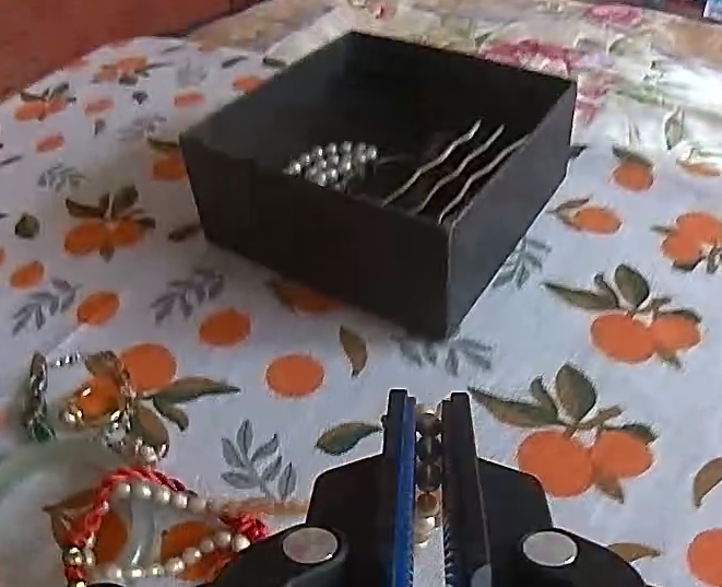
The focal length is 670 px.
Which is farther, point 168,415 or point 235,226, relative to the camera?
point 235,226

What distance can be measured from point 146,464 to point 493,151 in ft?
0.619

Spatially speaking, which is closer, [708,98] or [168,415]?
[168,415]

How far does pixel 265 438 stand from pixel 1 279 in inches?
6.66

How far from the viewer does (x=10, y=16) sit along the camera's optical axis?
2.921ft

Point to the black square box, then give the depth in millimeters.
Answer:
[496,211], 243 millimeters

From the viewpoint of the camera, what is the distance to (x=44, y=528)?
20.2 centimetres

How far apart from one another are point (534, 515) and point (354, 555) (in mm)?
25

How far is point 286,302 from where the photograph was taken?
0.901 feet

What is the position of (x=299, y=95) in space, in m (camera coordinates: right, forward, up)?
(-0.031, 0.319, 0.096)

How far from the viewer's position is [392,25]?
4.091ft

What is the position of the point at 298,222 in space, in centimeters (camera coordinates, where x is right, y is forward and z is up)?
(-2.4, 25.4, 2.7)

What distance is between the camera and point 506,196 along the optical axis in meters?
0.249

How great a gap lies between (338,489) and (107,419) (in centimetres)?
16.6

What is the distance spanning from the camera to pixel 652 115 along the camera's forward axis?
3.115ft

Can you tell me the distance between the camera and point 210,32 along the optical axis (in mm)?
1123

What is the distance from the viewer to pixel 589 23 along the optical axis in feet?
4.004

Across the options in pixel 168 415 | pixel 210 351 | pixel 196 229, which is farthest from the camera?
pixel 196 229

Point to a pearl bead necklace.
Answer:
(170,540)
